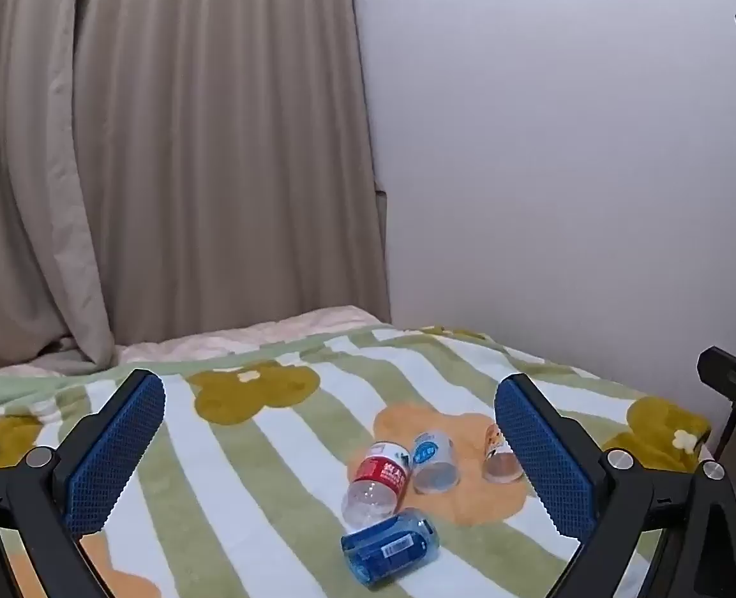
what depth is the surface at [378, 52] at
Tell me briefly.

Roughly 115.1 centimeters.

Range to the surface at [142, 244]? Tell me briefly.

Close to 96.6 centimeters.

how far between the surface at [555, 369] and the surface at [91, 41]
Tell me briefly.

That's roughly 139.0 centimeters.

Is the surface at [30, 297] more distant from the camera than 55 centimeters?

Yep.

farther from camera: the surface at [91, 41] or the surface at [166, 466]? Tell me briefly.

The surface at [91, 41] lies farther out.

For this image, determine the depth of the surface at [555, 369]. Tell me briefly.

Roughly 72.3 centimeters from the viewpoint.

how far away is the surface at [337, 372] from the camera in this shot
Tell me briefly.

About 74.1 centimeters from the camera.

